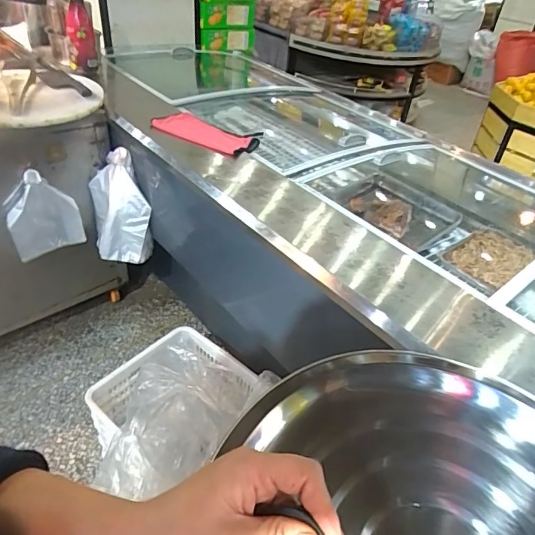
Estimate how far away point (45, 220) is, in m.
1.28
